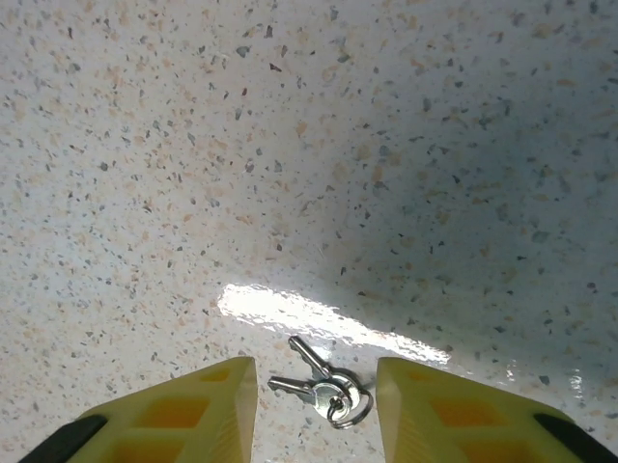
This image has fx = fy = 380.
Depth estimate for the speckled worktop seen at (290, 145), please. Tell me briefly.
Maybe 11.4 centimeters.
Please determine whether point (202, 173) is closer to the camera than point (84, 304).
Yes
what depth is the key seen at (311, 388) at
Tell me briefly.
Close to 12.8 centimeters.
